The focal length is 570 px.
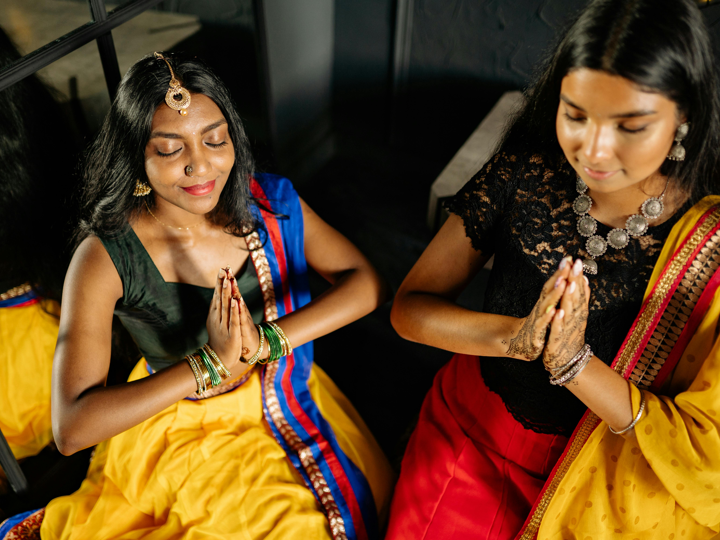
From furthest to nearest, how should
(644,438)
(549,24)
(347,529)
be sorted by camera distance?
(549,24)
(347,529)
(644,438)

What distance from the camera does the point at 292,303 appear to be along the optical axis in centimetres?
164

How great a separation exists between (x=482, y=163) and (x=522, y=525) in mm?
1511

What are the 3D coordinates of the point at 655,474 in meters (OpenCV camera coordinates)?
(0.63, 0.44, 1.22)

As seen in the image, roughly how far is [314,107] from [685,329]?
8.58 ft

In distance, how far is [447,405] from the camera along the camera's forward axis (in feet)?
5.28

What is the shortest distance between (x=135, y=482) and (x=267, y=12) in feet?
7.29

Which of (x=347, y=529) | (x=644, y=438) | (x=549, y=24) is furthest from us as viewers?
(x=549, y=24)

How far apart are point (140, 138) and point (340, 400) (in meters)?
0.98

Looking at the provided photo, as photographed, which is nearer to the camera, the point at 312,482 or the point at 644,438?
the point at 644,438

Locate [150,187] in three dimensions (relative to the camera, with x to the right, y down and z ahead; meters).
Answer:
(-0.49, -0.19, 1.33)

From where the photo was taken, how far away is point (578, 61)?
1005 millimetres

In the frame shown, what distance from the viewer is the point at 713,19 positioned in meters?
2.35

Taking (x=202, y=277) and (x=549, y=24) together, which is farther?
(x=549, y=24)

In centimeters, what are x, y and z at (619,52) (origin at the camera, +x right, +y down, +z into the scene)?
(44, -37, 96)

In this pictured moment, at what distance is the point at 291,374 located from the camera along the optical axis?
166 centimetres

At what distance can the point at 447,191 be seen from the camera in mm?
2370

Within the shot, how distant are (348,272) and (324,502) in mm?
606

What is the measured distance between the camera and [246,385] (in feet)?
5.20

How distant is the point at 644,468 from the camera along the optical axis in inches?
47.9

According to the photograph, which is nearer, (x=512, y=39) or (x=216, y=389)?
(x=216, y=389)

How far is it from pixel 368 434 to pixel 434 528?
1.29 ft

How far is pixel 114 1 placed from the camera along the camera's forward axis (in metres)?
1.53
